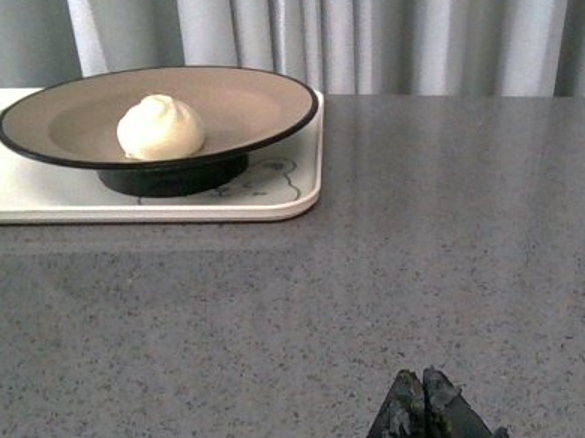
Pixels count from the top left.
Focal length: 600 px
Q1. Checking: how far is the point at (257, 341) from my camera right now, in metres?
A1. 0.293 m

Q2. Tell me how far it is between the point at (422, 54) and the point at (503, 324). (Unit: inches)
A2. 16.7 in

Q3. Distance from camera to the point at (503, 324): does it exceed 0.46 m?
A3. no

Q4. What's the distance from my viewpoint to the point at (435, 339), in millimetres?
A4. 287 mm

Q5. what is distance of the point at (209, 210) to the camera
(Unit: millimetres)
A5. 395 mm

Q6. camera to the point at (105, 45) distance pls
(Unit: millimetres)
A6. 658 mm

